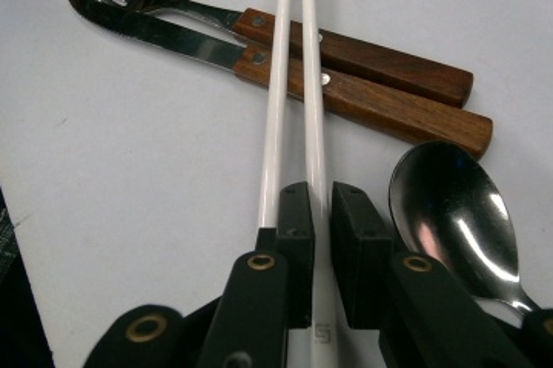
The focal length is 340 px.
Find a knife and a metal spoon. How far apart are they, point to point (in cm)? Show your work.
Knife: pixel (420, 120), depth ≈ 11.2 cm
Metal spoon: pixel (447, 206), depth ≈ 9.6 cm
Offset across the image ≈ 2.8 cm
Depth offset = 11.2 − 9.6 = 1.6 cm
Total distance = √(offset across the image² + depth offset²) = √(2.8² + 1.6²) = 3.2 cm
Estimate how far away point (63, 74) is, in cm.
15.3
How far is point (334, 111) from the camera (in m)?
0.125
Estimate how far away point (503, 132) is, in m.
0.118
